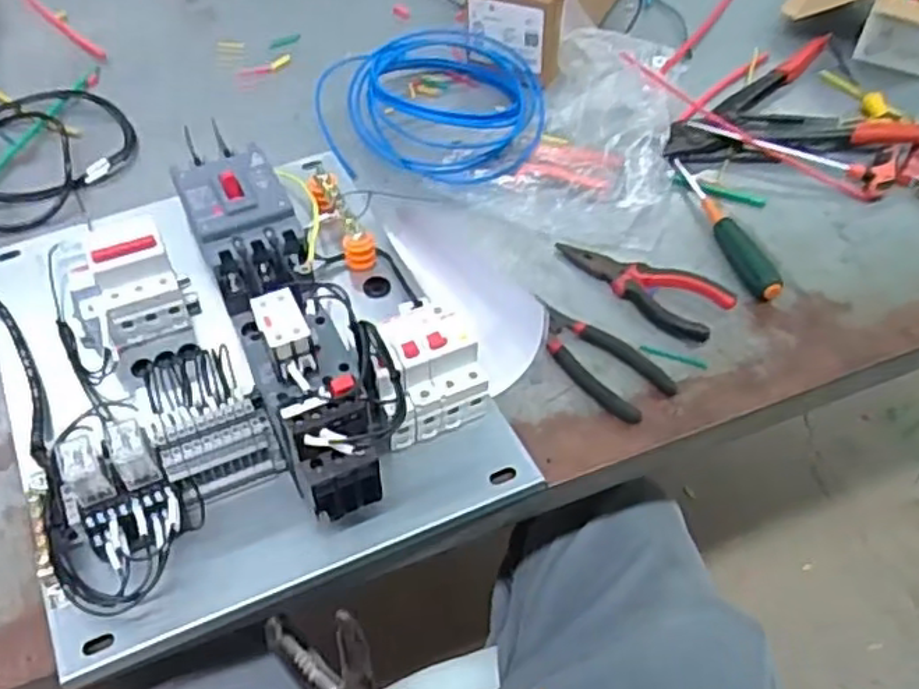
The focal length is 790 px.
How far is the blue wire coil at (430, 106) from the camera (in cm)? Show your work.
Opposite edges: (314, 106), (545, 106)
True span parallel to the image plane ~ 22.4 cm
Span in pixels = 545 - 314 = 231 px
Distance = focal length * true span / span in pixels = 790 * 22.4 / 231 = 76.6 cm
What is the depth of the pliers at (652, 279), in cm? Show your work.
Opposite edges: (555, 245), (737, 305)
True span parallel to the image plane ~ 15.4 cm
Span in pixels = sqrt((737 - 555)**2 + (305 - 245)**2) = 192 px
Distance = focal length * true span / span in pixels = 790 * 15.4 / 192 = 63.4 cm
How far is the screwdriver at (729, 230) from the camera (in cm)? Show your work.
Opposite edges: (679, 161), (772, 301)
True span parallel to the image plane ~ 14.3 cm
Span in pixels = sqrt((772 - 679)**2 + (301 - 161)**2) = 168 px
Distance = focal length * true span / span in pixels = 790 * 14.3 / 168 = 67.2 cm
